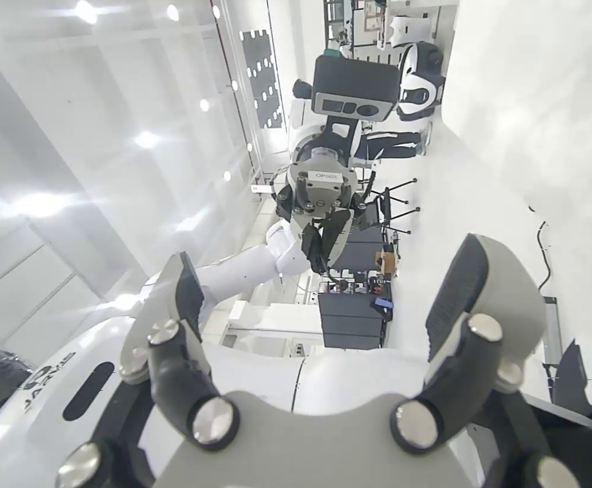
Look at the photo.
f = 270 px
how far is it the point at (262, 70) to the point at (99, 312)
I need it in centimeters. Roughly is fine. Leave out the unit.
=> 634
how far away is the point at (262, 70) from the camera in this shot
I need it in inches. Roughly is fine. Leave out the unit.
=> 261
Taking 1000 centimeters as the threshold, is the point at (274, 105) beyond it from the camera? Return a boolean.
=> False
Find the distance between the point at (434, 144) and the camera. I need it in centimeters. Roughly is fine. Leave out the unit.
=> 268
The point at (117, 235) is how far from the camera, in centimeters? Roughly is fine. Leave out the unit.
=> 504
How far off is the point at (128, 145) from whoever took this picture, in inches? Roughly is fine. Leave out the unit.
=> 195
